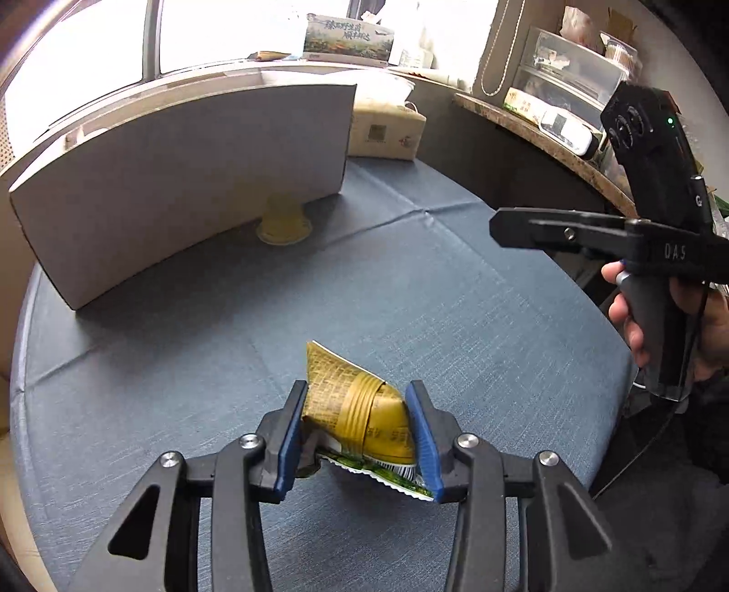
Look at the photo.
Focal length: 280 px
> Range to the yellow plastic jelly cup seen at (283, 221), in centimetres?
20.8
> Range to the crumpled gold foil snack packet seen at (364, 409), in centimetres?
9.3
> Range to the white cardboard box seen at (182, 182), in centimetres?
15.5
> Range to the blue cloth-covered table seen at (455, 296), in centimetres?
21.0
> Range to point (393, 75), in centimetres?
26.3
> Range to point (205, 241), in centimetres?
20.5
